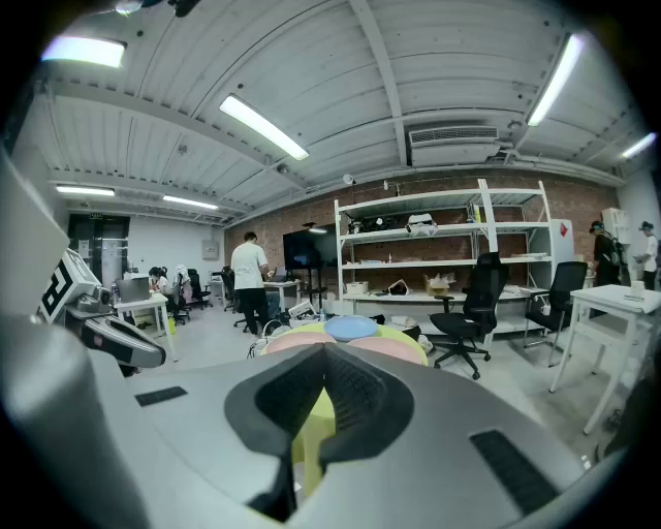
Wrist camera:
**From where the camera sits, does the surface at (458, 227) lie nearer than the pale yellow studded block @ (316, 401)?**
no pale yellow studded block visible

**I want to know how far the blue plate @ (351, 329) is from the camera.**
~73 cm

